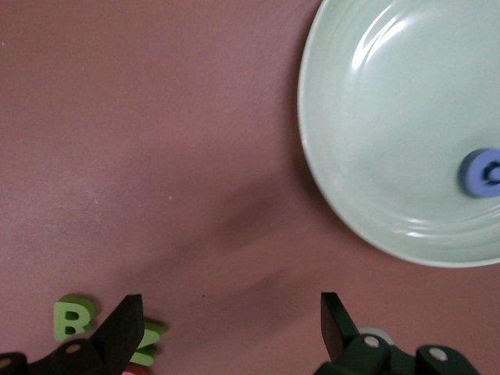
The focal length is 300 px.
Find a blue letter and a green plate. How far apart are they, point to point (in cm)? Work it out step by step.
Blue letter: at (484, 173), depth ≈ 18.8 cm
Green plate: at (391, 118), depth ≈ 18.5 cm
Gap across the image ≈ 6.9 cm
Depth gap = 18.8 - 18.5 = 0.3 cm
Distance = √(gap across the image² + depth gap²) = √(6.9² + 0.3²) = 6.9 cm
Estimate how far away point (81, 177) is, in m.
0.20
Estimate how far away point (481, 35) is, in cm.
17.6
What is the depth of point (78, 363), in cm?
9.6
